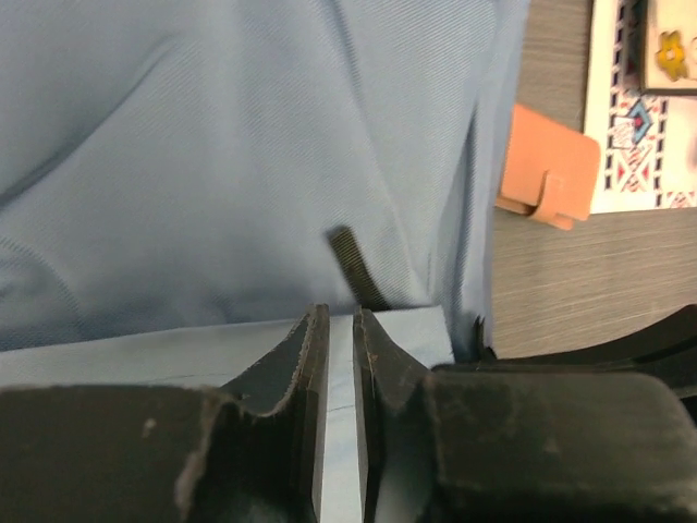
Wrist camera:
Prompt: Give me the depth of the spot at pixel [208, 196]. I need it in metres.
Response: approximately 0.145 m

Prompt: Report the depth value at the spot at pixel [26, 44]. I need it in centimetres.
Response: approximately 12.2 cm

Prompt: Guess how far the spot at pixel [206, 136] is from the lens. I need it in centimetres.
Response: approximately 14.0 cm

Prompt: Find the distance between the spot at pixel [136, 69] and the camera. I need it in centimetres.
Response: approximately 13.1 cm

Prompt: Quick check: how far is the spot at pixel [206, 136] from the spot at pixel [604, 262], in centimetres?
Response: approximately 39.3 cm

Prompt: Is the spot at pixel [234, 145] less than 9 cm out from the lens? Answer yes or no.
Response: no

